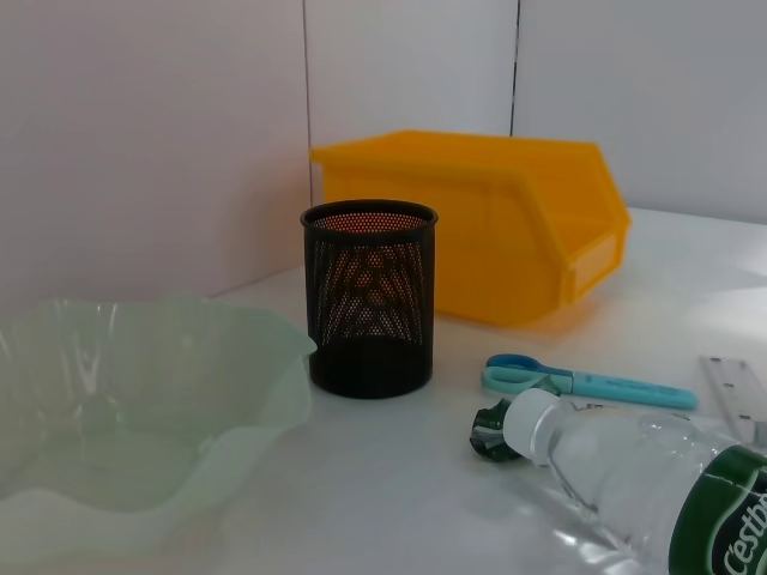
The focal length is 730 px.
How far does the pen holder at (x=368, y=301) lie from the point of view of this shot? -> Depth: 41.0 centimeters.
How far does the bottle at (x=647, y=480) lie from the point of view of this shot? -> Depth: 26.8 centimeters.
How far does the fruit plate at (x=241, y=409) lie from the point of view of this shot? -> Depth: 41.6 centimeters.
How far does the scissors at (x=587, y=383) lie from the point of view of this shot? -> Depth: 43.1 centimeters.
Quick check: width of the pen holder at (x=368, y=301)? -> Looks like 7.5 centimeters.
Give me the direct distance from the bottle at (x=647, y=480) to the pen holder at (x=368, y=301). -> Just about 18.7 centimeters.
